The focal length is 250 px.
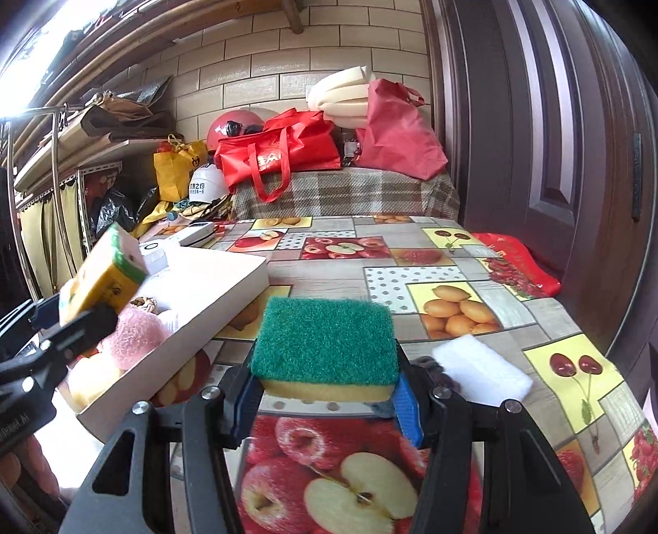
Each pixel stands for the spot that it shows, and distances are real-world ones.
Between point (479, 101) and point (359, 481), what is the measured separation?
3.047 feet

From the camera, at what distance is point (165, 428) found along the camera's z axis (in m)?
0.061

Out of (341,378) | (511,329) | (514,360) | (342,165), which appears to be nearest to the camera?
(341,378)

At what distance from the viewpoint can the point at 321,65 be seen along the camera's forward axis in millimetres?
819

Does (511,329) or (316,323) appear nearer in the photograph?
(316,323)

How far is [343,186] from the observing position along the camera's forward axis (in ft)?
2.425

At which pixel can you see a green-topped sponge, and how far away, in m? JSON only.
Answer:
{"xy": [325, 341], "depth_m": 0.100}

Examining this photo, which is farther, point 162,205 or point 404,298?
point 162,205

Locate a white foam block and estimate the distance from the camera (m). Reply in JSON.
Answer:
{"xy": [479, 370], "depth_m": 0.166}

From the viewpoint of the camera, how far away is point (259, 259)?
1.097ft

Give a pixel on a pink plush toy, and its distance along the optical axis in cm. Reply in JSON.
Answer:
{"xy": [136, 337], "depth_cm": 16.4}

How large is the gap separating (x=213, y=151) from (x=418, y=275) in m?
0.862

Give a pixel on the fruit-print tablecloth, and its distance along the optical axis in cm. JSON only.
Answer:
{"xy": [452, 263], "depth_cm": 39.3}

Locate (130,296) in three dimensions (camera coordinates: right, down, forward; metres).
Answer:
(-0.106, 0.010, 0.106)

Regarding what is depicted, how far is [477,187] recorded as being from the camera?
0.672 metres

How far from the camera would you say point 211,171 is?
83.9cm

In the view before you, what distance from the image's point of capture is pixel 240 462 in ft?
0.428

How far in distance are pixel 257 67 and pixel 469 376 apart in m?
1.296

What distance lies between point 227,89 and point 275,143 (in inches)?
22.59

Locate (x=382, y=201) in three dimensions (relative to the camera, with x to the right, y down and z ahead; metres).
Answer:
(0.170, -0.231, 0.732)

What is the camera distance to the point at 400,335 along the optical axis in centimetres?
25.3
